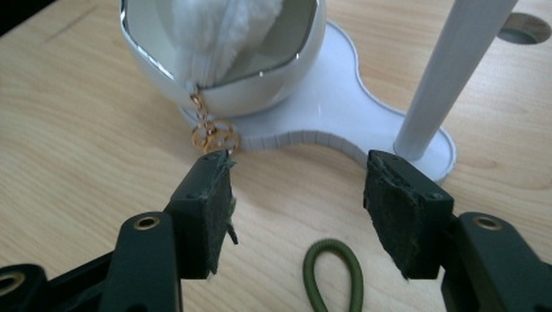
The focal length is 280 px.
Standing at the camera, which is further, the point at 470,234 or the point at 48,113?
the point at 48,113

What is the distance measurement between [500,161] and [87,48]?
417 mm

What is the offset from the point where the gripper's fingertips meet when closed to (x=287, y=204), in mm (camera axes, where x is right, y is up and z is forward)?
(-1, -25, 82)

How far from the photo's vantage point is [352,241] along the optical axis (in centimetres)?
17.7

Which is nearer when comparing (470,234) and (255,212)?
(470,234)

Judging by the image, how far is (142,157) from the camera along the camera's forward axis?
0.232m

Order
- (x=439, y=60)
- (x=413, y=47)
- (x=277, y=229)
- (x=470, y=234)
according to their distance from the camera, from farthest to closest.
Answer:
(x=413, y=47) > (x=277, y=229) > (x=439, y=60) > (x=470, y=234)

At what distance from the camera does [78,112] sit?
0.886ft

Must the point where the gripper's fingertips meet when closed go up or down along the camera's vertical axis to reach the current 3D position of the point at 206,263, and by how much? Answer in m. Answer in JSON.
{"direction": "down", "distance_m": 0.019}

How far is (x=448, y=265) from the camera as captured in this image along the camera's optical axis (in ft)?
0.228

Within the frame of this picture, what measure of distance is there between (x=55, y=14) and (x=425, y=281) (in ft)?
1.682

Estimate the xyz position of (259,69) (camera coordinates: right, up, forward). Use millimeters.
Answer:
(-9, 52, 168)

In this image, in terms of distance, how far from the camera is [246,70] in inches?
6.50

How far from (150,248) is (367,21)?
309mm

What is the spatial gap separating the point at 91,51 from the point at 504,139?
41.0 centimetres

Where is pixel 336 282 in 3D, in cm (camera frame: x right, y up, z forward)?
(3.6, -7.4, 16.5)

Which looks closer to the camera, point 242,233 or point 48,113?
point 242,233

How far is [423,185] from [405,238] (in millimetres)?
15

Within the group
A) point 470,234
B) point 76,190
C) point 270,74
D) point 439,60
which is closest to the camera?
point 470,234

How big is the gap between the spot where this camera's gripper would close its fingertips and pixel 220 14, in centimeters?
8.0

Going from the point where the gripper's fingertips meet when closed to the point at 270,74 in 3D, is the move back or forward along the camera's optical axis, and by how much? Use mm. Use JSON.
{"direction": "forward", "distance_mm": 53}

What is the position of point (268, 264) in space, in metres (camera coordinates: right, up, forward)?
(-0.004, -0.067, 0.175)

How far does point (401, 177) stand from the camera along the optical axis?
8.0 cm

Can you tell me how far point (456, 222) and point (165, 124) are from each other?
23.3 cm

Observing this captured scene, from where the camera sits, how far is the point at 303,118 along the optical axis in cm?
21.4

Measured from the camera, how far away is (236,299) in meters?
0.167

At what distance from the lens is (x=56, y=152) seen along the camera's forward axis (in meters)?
0.246
